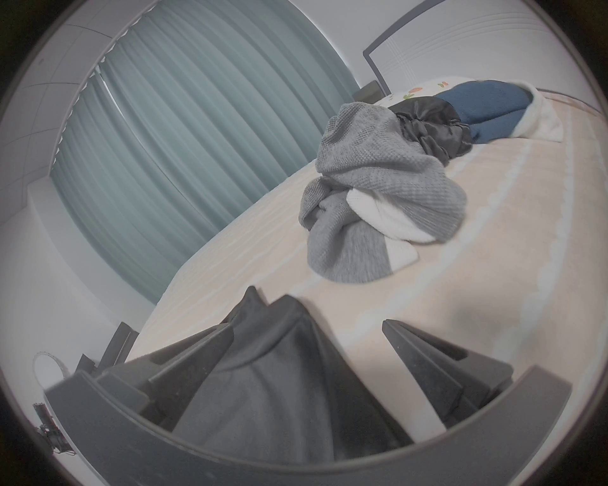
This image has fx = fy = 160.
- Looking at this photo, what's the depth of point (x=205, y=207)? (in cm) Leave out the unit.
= 128.9
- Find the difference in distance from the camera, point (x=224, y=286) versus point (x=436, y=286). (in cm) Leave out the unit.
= 22.1
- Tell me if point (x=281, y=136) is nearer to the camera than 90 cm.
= no
